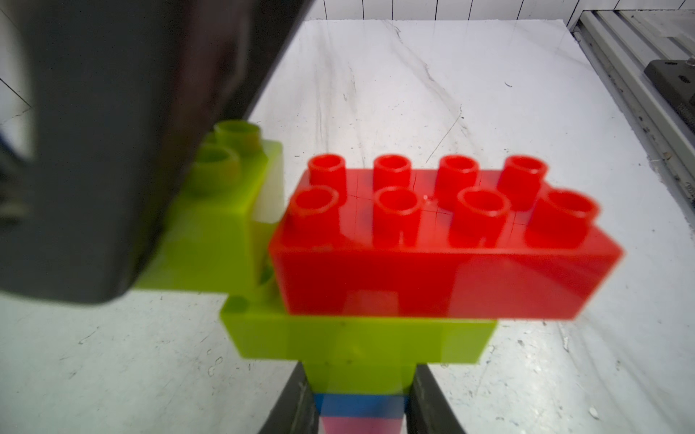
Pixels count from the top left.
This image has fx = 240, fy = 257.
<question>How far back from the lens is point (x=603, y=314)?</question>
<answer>12.4 centimeters</answer>
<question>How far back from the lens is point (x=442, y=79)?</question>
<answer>27.7 centimeters</answer>
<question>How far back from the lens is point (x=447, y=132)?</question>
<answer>22.0 centimeters</answer>
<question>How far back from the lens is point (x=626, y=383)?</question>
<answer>10.7 centimeters</answer>
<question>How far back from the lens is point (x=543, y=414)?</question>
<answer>10.2 centimeters</answer>
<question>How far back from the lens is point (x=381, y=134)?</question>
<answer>22.1 centimeters</answer>
